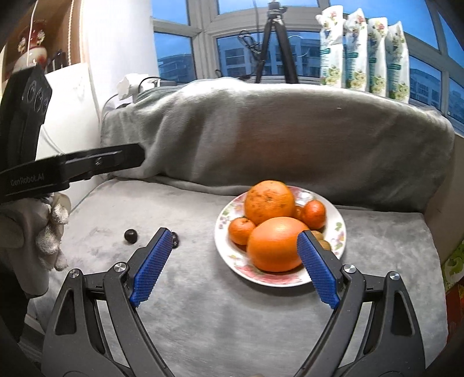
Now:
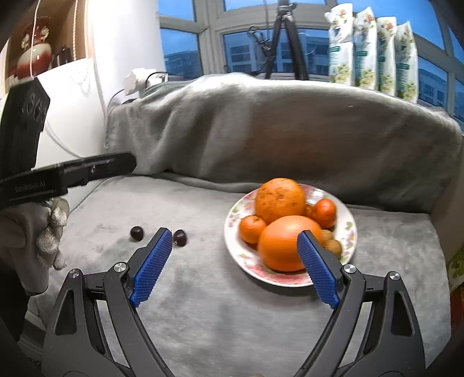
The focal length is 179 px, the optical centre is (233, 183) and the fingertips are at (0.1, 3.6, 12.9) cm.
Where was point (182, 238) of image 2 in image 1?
[174, 240]
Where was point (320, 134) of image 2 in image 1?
[308, 137]
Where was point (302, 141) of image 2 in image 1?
[290, 144]
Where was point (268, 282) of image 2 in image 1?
[258, 282]
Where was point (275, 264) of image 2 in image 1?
[264, 264]
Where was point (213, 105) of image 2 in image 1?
[203, 109]
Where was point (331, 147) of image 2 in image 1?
[319, 149]
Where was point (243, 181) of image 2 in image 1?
[233, 184]
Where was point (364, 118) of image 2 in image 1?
[353, 119]
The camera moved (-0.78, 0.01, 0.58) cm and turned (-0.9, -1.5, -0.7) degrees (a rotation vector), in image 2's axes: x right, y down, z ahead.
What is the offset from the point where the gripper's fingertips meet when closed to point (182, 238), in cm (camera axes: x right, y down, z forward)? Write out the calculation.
In image 1: (174, 240)
Lens distortion: small
Without the rotation = (174, 240) rotated by (0.9, 1.5, 0.7) degrees = (179, 236)
Shift in x = 179 - 182 = -3 px, too small to triangulate
Depth ≈ 24.2 cm
Right of the camera ≈ -7.4 cm
Down from the camera ≈ 8.0 cm
From the fingertips = (right, down, depth) - fingertips = (-7.4, 8.0, 24.2) - (0.1, 3.6, 12.9) = (-7.5, 4.4, 11.3) cm
Between the fingers? no
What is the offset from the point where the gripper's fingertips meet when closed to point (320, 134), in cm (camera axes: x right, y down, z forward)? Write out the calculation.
In image 1: (308, 137)
Lens distortion: too large to triangulate
Depth ≈ 23.2 cm
Right of the camera ≈ 12.6 cm
Down from the camera ≈ -7.0 cm
From the fingertips = (right, down, depth) - fingertips = (12.6, -7.0, 23.2) - (0.1, 3.6, 12.9) = (12.5, -10.6, 10.3) cm
Between the fingers? no
